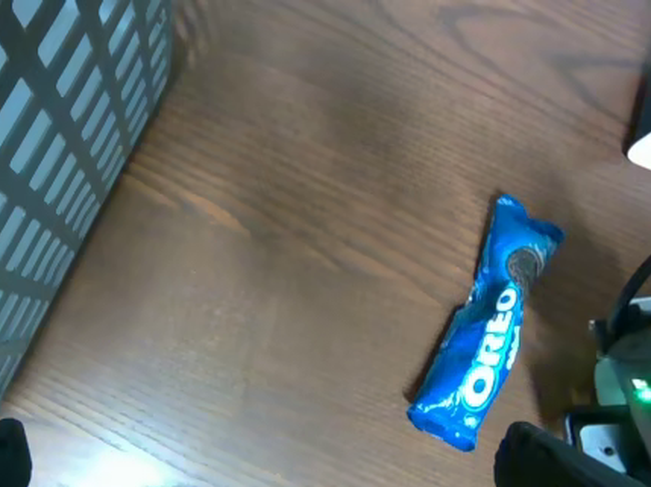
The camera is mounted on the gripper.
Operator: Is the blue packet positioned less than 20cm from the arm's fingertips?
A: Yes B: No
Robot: B
